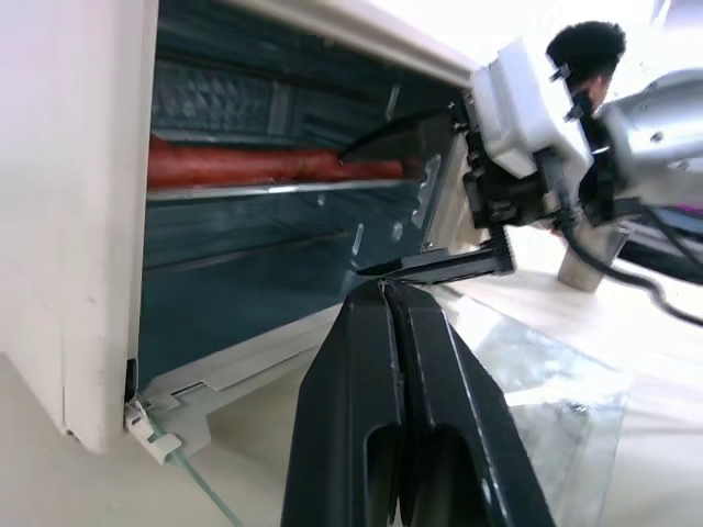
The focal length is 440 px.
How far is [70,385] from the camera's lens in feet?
0.516

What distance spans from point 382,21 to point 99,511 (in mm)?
214

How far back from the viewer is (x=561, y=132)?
167 mm

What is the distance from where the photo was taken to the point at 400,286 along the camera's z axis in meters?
0.085

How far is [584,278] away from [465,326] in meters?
0.262

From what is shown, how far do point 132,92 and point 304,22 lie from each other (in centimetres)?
6.8

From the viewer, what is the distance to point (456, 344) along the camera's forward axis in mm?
69

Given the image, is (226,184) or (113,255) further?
(226,184)

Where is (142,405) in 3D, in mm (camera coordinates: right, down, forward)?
(-81, 55, 167)

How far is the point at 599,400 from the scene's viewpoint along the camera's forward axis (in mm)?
324

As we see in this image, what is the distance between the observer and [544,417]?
0.290 m

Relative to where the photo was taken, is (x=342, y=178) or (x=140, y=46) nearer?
(x=140, y=46)

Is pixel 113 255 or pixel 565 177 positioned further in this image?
pixel 565 177

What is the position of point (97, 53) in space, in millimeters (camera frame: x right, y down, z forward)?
(-65, -54, 109)

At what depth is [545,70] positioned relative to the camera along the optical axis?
171mm

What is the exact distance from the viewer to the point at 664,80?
0.679ft

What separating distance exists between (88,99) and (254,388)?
13.2cm
